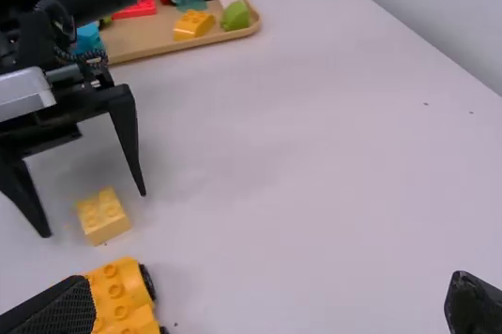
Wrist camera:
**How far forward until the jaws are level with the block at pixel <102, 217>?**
6.6 in.

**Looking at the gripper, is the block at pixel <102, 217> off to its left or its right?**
Left.

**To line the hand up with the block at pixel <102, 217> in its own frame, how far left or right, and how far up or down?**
5.1 in left; 3.6 in down.

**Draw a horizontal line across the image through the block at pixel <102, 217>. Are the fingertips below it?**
Yes.

